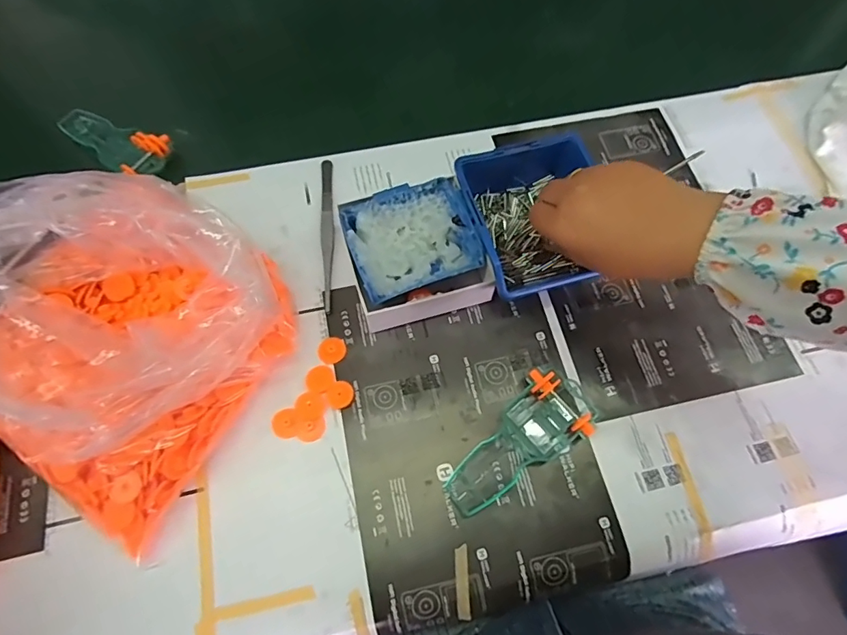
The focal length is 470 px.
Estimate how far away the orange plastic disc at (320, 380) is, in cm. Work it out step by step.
Opposite edges: (305, 379), (335, 379)
Actual span parallel to the image plane: about 2.4 cm
Span in pixels = 335 - 305 = 30 px
Distance from the camera = focal length * actual span / span in pixels = 470 * 2.4 / 30 = 37.6 cm
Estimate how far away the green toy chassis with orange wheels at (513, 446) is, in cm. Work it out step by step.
Opposite edges: (444, 488), (581, 389)
Actual span parallel to the image plane: about 12.6 cm
Span in pixels = sqrt((581 - 444)^2 + (488 - 389)^2) = 169 px
Distance from the camera = focal length * actual span / span in pixels = 470 * 12.6 / 169 = 35.0 cm
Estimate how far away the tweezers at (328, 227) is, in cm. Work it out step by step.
Opposite edges: (327, 159), (327, 313)
Actual span parallel to the image plane: about 13.8 cm
Span in pixels = 313 - 159 = 154 px
Distance from the camera = focal length * actual span / span in pixels = 470 * 13.8 / 154 = 42.1 cm
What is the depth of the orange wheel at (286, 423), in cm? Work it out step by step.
Opposite edges: (285, 408), (285, 439)
Actual span parallel to the image plane: about 2.4 cm
Span in pixels = 439 - 408 = 31 px
Distance from the camera = focal length * actual span / span in pixels = 470 * 2.4 / 31 = 36.4 cm
